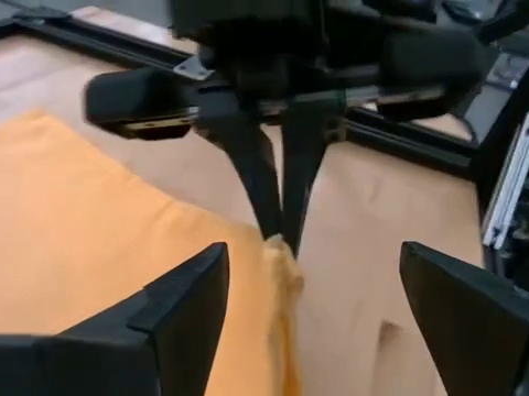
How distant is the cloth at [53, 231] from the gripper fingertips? 294 mm
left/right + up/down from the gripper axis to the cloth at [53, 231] 212 mm left and 77 mm down
